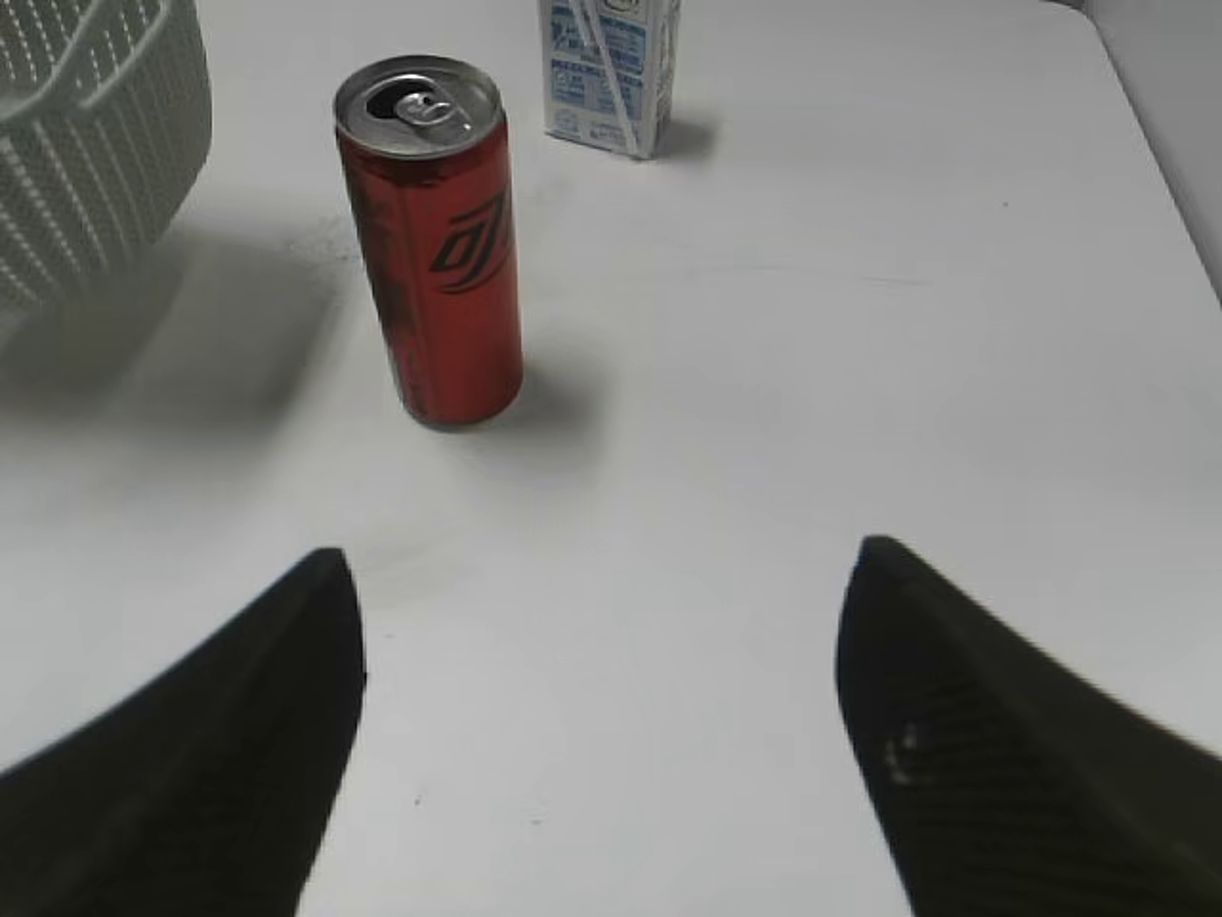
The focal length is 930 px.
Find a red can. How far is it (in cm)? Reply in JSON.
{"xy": [422, 128], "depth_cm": 28.6}
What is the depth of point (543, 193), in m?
0.475
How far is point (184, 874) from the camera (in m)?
0.071
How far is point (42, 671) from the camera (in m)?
0.316
